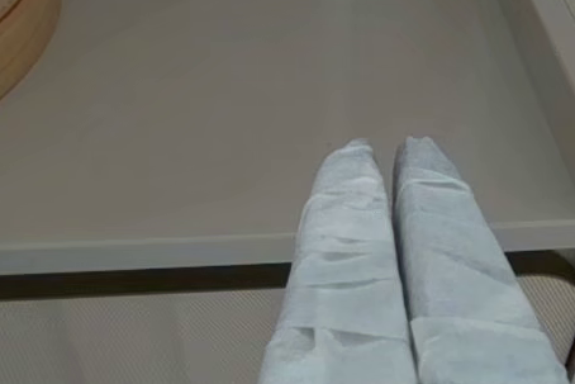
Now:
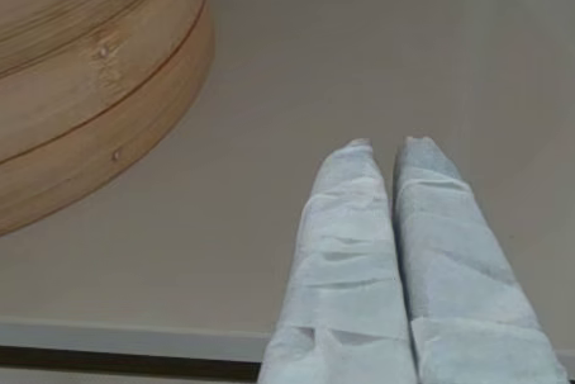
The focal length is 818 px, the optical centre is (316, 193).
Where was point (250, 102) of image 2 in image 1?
[94, 52]
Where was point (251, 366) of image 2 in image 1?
[103, 281]
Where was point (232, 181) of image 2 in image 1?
[77, 120]
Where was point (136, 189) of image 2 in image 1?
out of view
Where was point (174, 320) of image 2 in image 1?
[22, 239]
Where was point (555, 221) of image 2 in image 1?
[370, 128]
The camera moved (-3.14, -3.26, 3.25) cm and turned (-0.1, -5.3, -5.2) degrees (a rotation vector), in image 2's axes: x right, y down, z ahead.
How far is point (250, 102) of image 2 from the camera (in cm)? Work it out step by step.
In image 1: (94, 52)
Lens distortion: small
Corrected for the turn = (94, 52) rotated by (0.1, 5.3, 5.2) degrees = (187, 38)
Parallax in y = 38 - 102 = -64 px
Pixels from centre = 38 - 193 = -155 px
Depth = (focal length * move down - pixels from centre * move ahead) / parallax = (818 * (-3.26) - (-155) * 3.25) / (-64) = (-2666.68 - (-503.75)) / (-64) = -2162.93 / (-64) = 33.8 cm
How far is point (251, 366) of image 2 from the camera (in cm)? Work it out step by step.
In image 1: (103, 281)
Lens distortion: small
Corrected for the turn = (103, 281) rotated by (0.1, 5.3, 5.2) degrees = (175, 262)
Parallax in y = 262 - 366 = -104 px
Pixels from centre = 262 - 193 = 69 px
Depth = (focal length * move down - pixels from centre * move ahead) / parallax = (818 * (-3.26) - 69 * 3.25) / (-104) = (-2666.68 - 224.25) / (-104) = -2890.93 / (-104) = 27.8 cm
